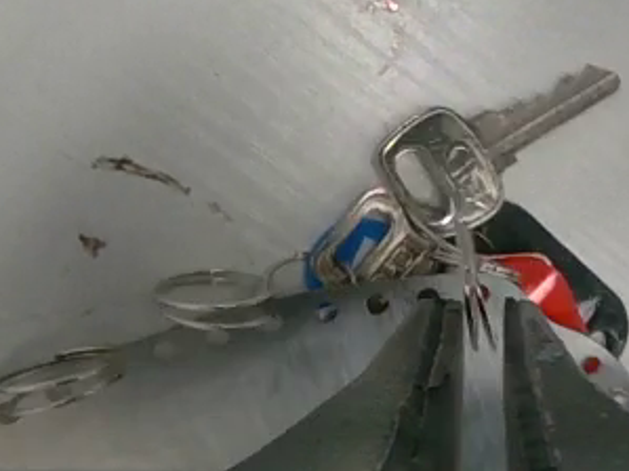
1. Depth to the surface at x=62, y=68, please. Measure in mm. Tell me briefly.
The range from the camera to the surface at x=62, y=68 is 177 mm.
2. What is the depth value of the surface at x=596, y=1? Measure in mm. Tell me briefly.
The depth of the surface at x=596, y=1 is 179 mm.
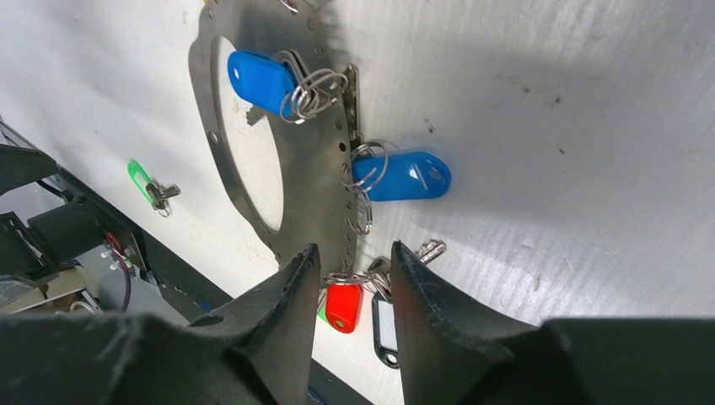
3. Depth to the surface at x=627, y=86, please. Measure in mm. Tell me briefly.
The range from the camera to the surface at x=627, y=86 is 97 mm.
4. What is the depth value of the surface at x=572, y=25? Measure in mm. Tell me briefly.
The depth of the surface at x=572, y=25 is 98 mm.
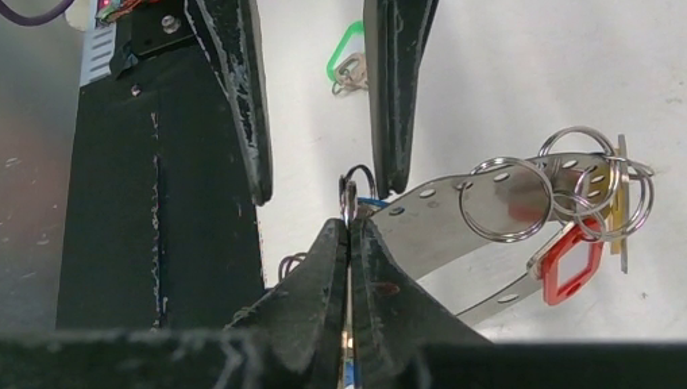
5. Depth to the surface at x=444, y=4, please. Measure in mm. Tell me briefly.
The range from the camera to the surface at x=444, y=4 is 358 mm.
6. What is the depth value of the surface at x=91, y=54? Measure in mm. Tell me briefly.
The depth of the surface at x=91, y=54 is 443 mm.
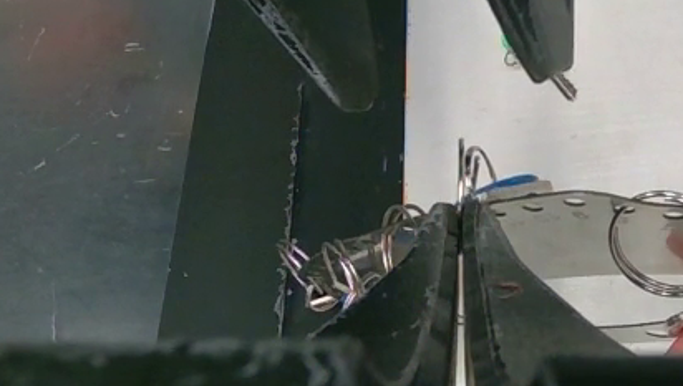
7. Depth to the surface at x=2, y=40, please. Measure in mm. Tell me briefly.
The range from the camera to the surface at x=2, y=40 is 513 mm.
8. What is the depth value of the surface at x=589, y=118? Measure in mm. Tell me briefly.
The depth of the surface at x=589, y=118 is 371 mm.
